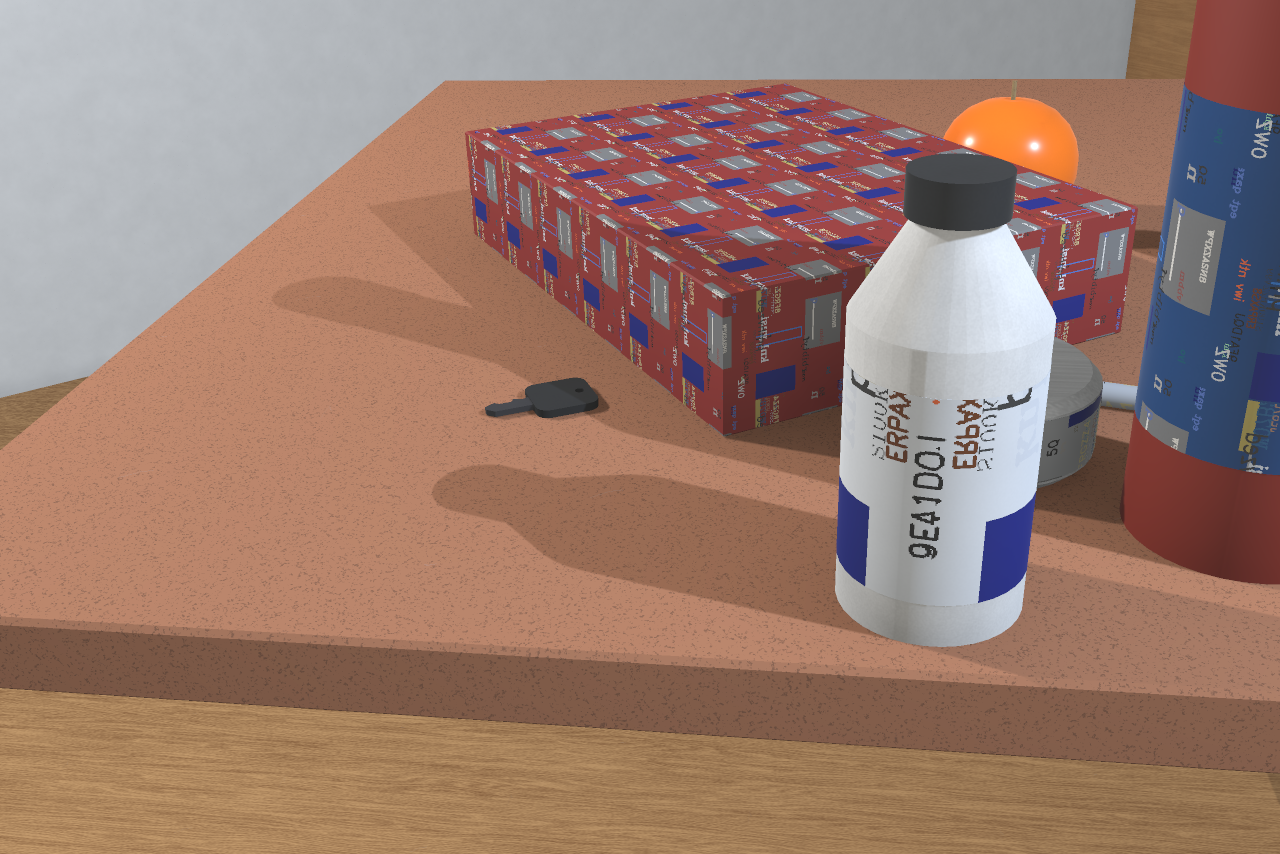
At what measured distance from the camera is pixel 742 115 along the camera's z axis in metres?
0.747

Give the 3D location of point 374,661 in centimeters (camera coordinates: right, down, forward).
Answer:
(-8.4, 7.4, 41.7)

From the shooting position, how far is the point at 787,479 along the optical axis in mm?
497

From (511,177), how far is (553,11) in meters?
2.681

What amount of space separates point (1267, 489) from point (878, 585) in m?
0.126

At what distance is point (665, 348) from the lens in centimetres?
55.9

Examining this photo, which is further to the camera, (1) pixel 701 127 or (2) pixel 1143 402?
(1) pixel 701 127

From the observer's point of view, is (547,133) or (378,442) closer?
(378,442)

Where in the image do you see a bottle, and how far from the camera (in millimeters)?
(943,414), 367 millimeters

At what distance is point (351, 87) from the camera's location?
3008 mm

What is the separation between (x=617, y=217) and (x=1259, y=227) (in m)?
0.285

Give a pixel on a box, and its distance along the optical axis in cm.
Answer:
(752,237), 56.1 cm

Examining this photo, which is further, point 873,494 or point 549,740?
point 549,740

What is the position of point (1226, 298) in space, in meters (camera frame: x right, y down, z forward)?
(0.175, -0.038, 0.394)

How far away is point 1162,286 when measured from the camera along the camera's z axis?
1.375ft

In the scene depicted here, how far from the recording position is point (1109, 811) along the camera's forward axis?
1639mm

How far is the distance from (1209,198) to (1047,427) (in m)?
0.106

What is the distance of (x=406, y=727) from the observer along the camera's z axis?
5.991 feet

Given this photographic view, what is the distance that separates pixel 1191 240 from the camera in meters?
0.400
